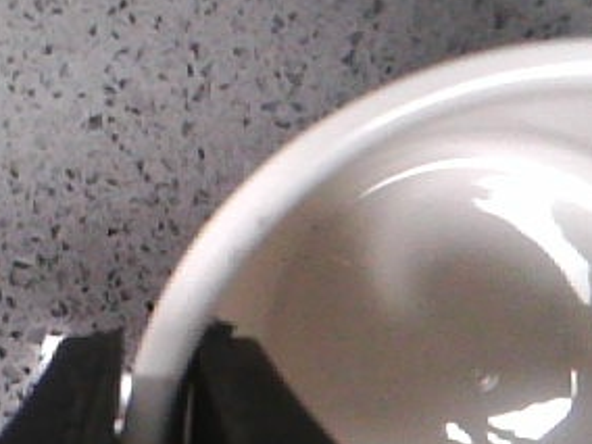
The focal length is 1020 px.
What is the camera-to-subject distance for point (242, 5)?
18.8 cm

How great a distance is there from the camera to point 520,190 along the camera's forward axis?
0.184 meters

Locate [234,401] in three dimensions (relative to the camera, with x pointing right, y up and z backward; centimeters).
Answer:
(-0.6, -1.7, -10.1)

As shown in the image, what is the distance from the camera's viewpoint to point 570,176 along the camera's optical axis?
17.6 centimetres

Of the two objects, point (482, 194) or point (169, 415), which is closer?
point (169, 415)

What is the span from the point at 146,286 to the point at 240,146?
3.2 cm

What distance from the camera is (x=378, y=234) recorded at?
18.9 centimetres

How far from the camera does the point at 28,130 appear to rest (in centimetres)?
19.1

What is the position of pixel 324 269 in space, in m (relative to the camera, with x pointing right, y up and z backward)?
(0.005, -0.009, -0.191)

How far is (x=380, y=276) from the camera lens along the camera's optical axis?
7.51 inches

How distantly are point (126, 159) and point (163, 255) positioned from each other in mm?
19

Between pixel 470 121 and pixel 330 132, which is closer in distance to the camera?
pixel 330 132

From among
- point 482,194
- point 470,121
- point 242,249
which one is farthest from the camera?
point 482,194

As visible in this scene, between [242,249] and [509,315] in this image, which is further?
[509,315]

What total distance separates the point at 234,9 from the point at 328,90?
0.023m

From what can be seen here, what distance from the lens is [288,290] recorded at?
19.2cm

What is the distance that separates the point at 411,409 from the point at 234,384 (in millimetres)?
94

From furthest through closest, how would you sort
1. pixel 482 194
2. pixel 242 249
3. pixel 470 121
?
pixel 482 194 > pixel 470 121 > pixel 242 249

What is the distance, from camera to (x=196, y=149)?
0.622 ft

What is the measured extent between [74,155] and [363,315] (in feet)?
0.203

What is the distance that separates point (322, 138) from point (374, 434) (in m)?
0.097

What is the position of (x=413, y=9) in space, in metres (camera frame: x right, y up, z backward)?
(0.021, 0.038, -0.187)

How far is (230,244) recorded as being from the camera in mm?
108
